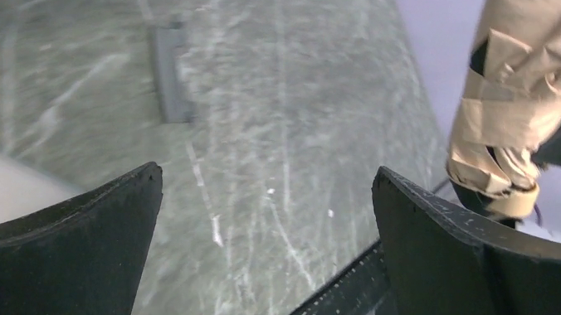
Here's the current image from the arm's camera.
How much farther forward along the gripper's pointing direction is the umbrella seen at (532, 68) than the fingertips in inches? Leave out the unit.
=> 2.7
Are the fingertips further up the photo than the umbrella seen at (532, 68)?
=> no
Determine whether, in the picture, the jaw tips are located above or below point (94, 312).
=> above
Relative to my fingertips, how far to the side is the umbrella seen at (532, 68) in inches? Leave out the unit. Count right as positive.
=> 5.6
